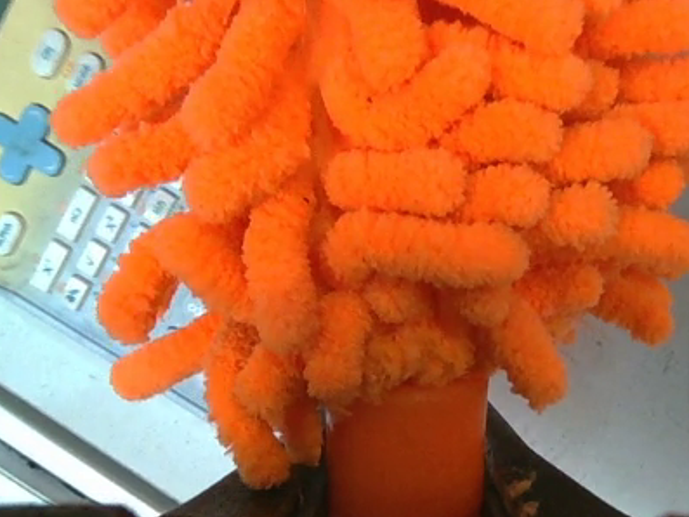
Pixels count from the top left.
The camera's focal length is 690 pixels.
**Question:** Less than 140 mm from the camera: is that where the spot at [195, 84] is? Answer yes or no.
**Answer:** yes

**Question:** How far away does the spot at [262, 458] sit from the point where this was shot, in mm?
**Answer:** Approximately 90 mm.

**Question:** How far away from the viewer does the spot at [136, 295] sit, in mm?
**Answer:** Close to 90 mm.

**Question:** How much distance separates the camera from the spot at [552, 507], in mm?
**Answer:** Maybe 82 mm.

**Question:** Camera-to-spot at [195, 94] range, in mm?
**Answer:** Around 81 mm.

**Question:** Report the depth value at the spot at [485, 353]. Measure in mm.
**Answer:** 89 mm, roughly.

